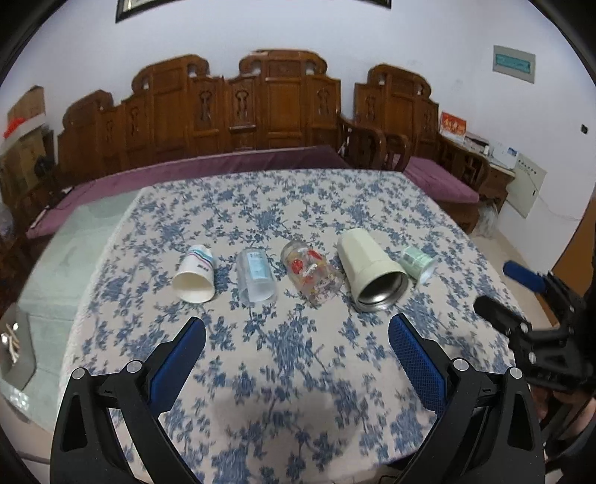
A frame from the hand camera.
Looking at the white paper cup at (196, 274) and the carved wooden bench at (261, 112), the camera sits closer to the white paper cup.
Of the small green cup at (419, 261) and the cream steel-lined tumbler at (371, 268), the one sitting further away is the small green cup.
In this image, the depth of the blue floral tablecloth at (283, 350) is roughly 0.301 m.
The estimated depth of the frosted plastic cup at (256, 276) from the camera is 0.328 m.
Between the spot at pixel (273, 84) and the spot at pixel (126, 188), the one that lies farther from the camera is the spot at pixel (273, 84).
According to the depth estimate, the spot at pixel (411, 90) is 1.137 m from the camera.
